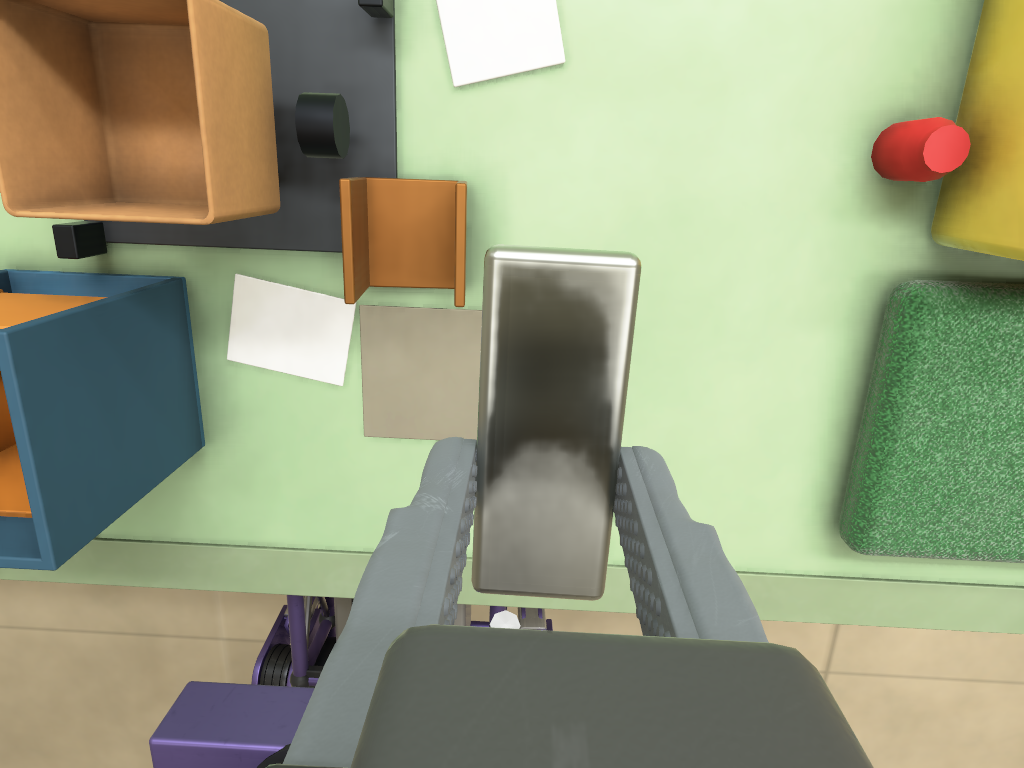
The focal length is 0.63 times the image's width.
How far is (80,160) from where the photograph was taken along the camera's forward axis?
493 millimetres

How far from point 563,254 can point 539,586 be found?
84mm

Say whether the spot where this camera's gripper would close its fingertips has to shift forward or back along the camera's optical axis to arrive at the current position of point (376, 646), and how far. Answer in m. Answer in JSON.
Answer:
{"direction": "back", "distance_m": 0.076}

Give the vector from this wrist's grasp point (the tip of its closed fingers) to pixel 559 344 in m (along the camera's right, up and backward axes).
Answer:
(0.002, 0.031, 0.019)

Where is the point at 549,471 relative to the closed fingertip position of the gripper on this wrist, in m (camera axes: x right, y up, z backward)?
(0.000, 0.001, 0.009)

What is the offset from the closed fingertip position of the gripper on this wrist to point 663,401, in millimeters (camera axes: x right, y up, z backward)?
(145, 5, -497)

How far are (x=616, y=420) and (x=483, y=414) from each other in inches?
1.23

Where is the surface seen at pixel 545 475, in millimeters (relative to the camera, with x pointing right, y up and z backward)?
(8, -22, -158)

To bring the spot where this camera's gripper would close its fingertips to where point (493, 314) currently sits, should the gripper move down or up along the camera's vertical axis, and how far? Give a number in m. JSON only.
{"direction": "up", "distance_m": 0.038}

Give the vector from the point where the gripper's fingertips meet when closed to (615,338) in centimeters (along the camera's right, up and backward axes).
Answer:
(1.5, 3.3, 2.0)

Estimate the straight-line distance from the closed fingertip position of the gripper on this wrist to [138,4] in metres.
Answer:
0.458

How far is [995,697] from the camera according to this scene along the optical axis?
5.646 ft

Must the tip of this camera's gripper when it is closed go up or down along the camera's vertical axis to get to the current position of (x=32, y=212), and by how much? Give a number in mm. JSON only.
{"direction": "up", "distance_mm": 135}

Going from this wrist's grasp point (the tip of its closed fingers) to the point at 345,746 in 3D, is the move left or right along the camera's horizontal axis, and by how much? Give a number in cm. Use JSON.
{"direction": "left", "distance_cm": 2.8}

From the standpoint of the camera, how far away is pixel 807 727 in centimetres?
4.0

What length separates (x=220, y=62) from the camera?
0.423 meters

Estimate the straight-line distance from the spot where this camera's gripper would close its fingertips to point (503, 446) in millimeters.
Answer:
17

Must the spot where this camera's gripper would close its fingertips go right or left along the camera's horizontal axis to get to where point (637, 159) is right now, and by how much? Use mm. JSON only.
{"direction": "right", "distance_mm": 105}

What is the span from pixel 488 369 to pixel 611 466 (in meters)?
0.038

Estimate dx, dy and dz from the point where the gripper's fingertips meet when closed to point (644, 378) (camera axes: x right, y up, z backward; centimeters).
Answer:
(12.4, 2.8, -49.0)
